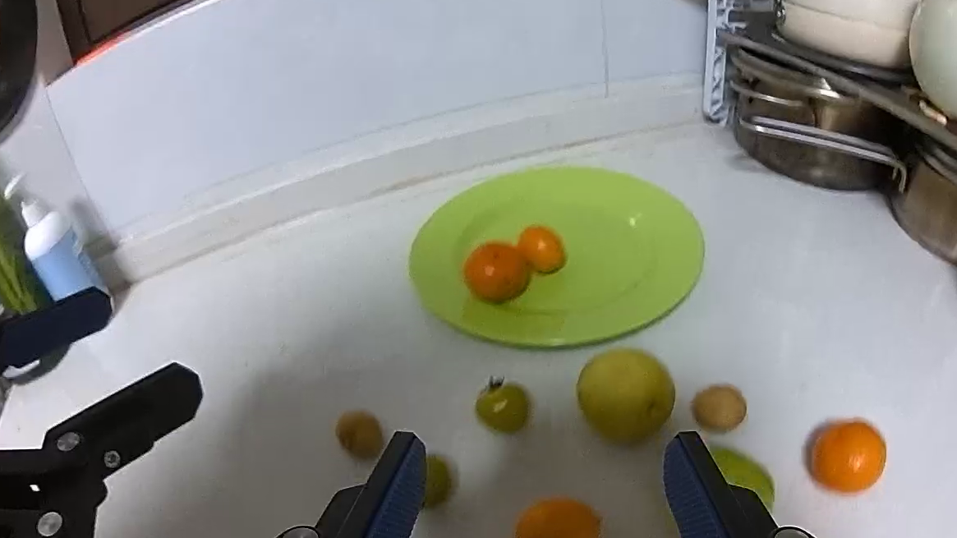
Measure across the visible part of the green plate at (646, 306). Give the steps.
Physical size ≈ 22.1 cm
Edges: (408, 257), (704, 257)
Size in the image = 704 − 408 = 296 px
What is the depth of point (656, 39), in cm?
51.4
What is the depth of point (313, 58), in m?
0.404
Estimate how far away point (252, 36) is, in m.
0.364
